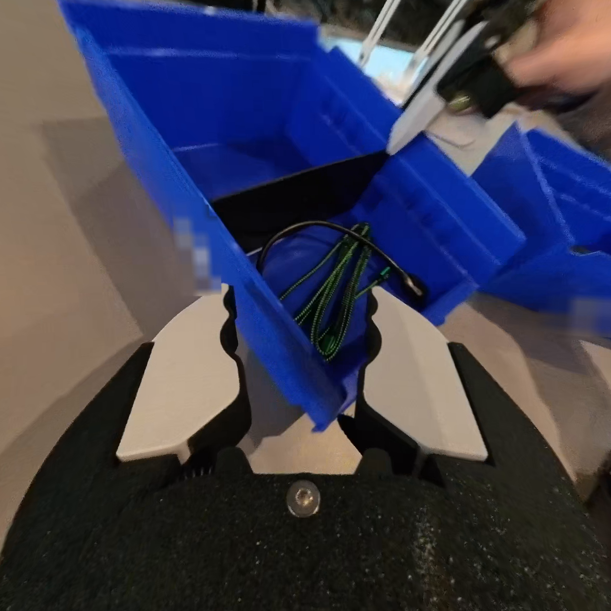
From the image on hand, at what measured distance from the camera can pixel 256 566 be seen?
41mm

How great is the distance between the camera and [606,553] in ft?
0.716

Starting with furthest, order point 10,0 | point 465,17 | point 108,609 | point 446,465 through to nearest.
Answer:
point 10,0 > point 465,17 > point 446,465 > point 108,609

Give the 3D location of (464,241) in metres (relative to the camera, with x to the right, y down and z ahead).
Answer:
(0.133, -0.055, 0.234)

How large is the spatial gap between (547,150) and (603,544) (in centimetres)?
43.1

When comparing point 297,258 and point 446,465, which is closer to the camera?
point 446,465

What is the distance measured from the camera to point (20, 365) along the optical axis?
16.2 cm

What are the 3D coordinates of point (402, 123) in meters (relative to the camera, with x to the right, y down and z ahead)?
(0.080, -0.150, 0.230)

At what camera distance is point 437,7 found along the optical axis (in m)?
2.899

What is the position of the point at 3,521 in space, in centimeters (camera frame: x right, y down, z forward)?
(-14.8, 10.5, 13.3)

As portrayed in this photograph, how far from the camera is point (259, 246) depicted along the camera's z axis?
0.244 metres

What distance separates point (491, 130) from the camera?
23.08 inches

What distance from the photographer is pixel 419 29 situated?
289.2 centimetres

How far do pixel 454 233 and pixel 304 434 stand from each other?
0.672ft

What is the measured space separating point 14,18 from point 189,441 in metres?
0.479

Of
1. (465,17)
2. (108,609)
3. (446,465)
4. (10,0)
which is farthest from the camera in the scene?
(10,0)

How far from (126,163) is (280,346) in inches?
9.21

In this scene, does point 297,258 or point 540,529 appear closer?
point 540,529

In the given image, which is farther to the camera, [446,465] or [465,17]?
[465,17]

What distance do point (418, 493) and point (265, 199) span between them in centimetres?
18.7

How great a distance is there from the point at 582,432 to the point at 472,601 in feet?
1.231

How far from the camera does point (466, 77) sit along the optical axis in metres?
0.196

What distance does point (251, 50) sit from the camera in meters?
0.245
